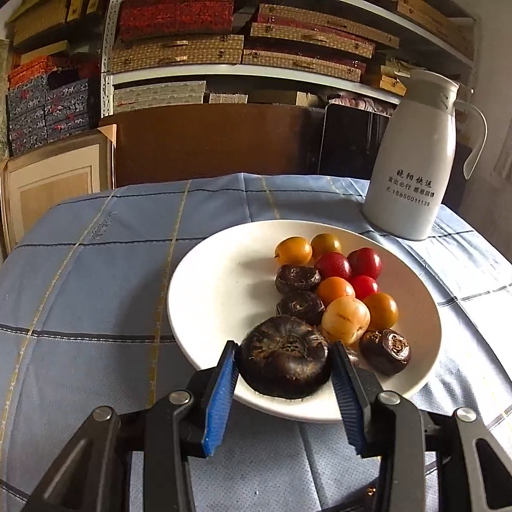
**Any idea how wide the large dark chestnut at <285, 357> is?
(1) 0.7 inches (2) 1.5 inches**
2

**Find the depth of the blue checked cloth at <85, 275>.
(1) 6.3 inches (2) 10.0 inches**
2

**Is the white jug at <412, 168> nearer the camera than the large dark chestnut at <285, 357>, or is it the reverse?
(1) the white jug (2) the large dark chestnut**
2

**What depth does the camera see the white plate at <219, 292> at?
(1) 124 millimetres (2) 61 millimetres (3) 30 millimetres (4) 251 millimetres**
4

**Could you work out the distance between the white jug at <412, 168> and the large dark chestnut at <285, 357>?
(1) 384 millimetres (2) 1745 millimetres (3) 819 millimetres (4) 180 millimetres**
1

